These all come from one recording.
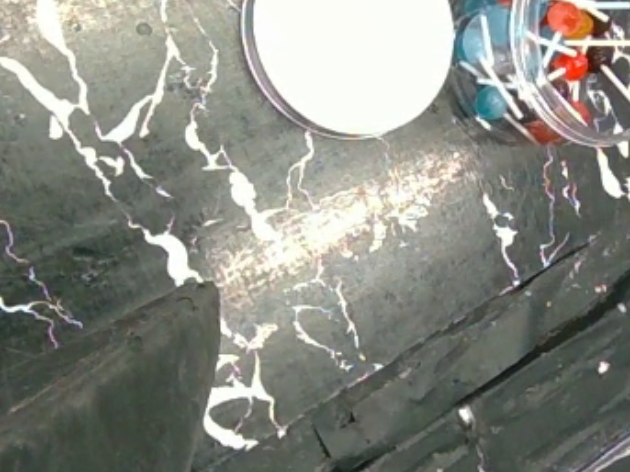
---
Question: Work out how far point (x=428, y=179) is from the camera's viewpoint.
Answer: 33.2 cm

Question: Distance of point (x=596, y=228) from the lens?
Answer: 36.2 cm

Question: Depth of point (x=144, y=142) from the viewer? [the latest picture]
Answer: 29.5 cm

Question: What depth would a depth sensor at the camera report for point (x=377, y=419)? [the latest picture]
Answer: 33.9 cm

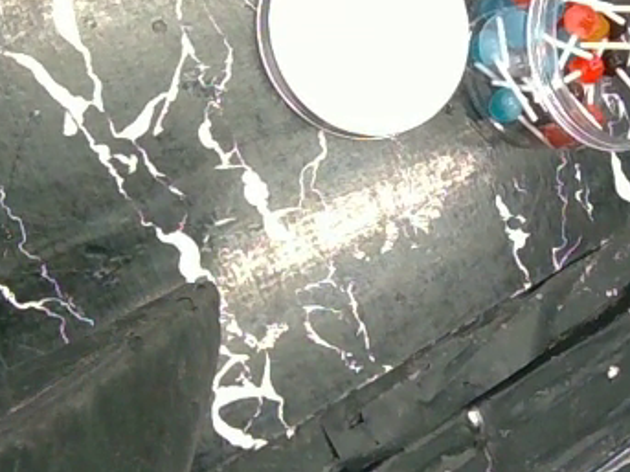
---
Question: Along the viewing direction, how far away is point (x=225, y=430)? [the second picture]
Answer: 31.0 cm

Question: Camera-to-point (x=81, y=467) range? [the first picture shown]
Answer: 10.4 cm

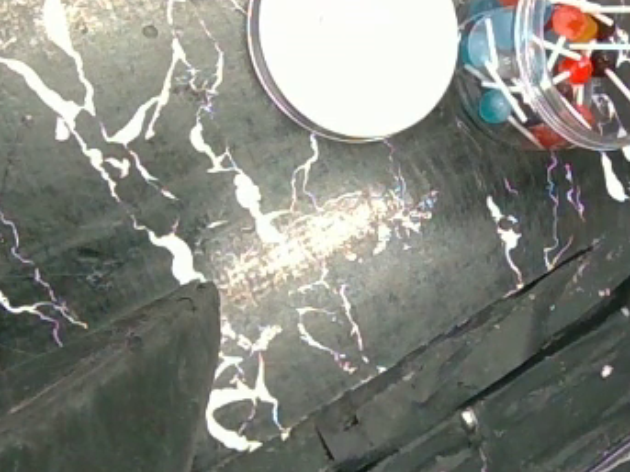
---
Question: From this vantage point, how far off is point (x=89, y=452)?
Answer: 10.7 cm

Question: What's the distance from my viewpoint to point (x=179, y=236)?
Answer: 30.1 cm

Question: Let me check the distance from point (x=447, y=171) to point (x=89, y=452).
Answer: 24.8 cm

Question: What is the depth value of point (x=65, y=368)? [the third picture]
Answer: 10.8 cm

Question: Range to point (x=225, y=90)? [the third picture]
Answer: 30.2 cm

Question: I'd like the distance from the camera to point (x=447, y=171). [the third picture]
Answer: 33.3 cm

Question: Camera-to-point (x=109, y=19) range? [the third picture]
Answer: 28.8 cm

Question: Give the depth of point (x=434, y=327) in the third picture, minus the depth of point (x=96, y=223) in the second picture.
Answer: 4.8 cm

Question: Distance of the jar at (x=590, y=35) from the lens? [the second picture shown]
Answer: 32.0 cm

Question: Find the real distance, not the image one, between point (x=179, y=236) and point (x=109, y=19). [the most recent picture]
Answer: 7.9 cm

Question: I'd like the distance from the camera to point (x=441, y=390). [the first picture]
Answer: 34.8 cm

